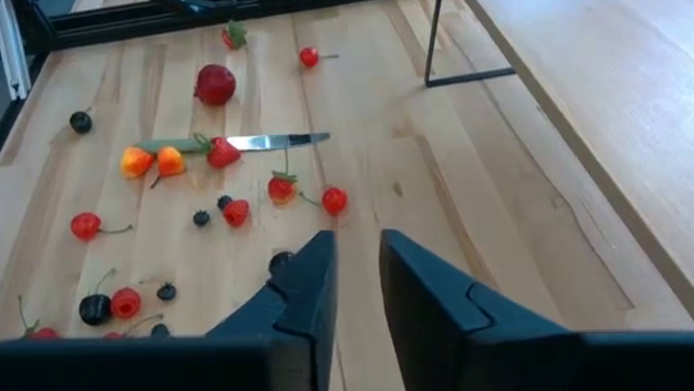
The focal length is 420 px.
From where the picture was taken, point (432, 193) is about 40.7 cm away.
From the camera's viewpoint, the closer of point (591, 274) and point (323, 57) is point (591, 274).
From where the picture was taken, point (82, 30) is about 60.8 cm away.
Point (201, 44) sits 58.8 cm from the camera.
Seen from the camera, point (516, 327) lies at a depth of 6.3 cm.
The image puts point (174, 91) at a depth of 52.3 cm.
